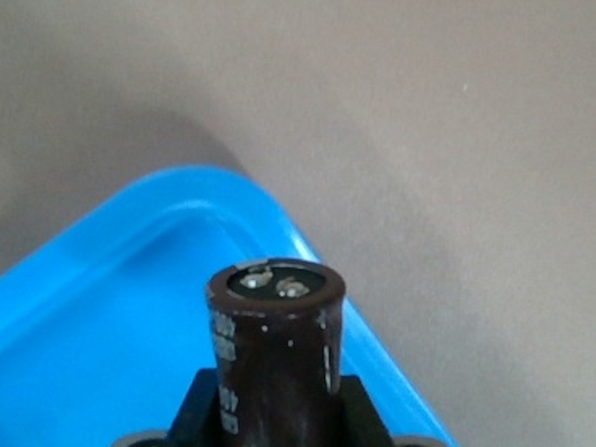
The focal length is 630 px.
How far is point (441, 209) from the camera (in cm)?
25.2
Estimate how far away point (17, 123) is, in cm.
21.7
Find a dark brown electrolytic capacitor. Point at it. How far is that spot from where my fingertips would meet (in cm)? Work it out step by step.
Where the fingertips would meet: pixel (281, 428), depth ≈ 16.4 cm
Dark brown electrolytic capacitor: pixel (274, 310), depth ≈ 12.3 cm
Ahead = object depth - fingertip depth = 12.3 - 16.4 = -4.1 cm
Right of the fingertips ≈ 0.1 cm
Down from the fingertips ≈ -3.9 cm
Straight-line distance = sqrt(ahead^2 + right^2 + down^2) = sqrt((-4.1)^2 + 0.1^2 + (-3.9)^2) = 5.7 cm
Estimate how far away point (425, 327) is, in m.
0.262
